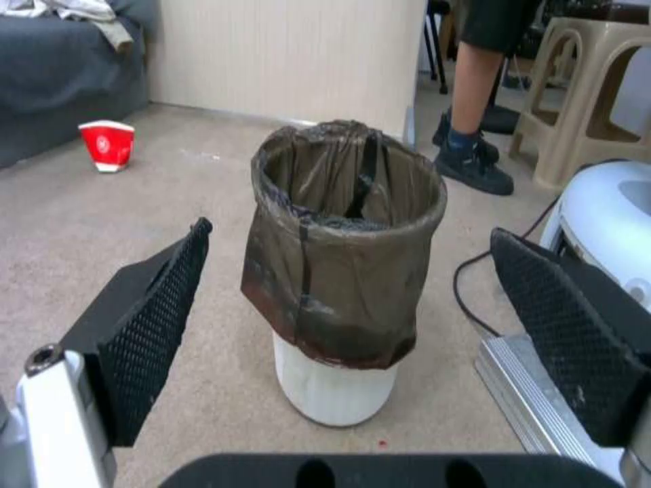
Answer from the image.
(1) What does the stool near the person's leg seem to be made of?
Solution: It seems to be made of plastic.
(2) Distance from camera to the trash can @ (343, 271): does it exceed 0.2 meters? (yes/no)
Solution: yes
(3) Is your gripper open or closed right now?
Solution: My gripper is open, with its two fingers spread wide apart.
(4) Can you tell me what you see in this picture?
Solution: I see a white bin with a dark plastic liner between my gripper fingers, with a red cup on the floor behind it and a person's leg and a beige stool in the background.
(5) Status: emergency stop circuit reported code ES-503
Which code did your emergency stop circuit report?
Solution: The emergency stop circuit reported code ES-503.
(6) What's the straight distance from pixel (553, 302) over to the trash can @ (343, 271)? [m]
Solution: 0.252
